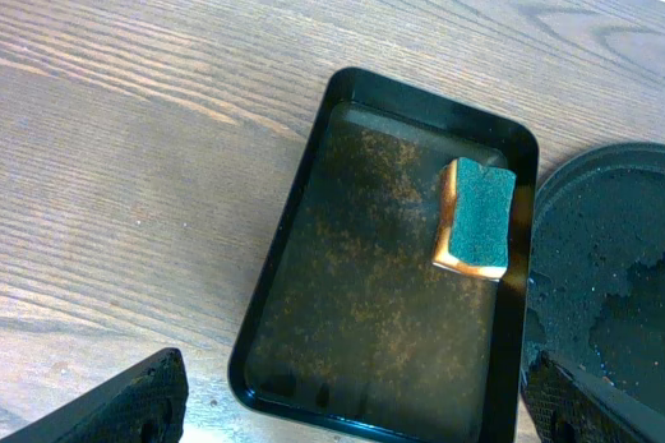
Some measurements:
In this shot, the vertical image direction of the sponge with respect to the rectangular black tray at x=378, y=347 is up.
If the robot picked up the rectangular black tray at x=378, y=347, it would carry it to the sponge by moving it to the right in the frame.
